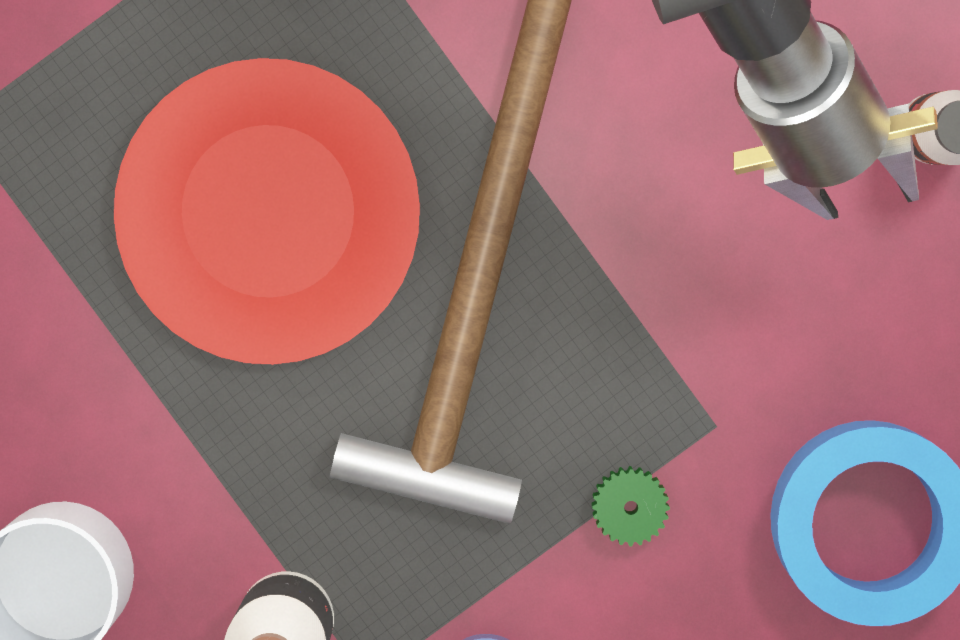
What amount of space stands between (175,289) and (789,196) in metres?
0.401

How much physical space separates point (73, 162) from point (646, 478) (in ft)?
1.264

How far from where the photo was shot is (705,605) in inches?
78.80

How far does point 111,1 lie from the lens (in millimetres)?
1984

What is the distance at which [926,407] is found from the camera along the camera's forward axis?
78.57 inches

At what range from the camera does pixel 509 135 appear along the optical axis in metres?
1.962

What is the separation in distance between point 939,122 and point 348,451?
394 millimetres

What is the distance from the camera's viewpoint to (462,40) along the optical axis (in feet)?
6.512

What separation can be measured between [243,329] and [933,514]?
421 millimetres

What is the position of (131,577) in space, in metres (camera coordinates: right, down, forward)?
(-0.205, 0.152, 1.987)

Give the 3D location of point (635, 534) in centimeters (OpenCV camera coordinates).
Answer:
(9.1, 12.6, 197.8)

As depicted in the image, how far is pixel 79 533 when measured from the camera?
1.909 metres

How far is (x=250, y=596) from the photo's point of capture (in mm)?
1927

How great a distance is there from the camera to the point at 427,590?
2001mm
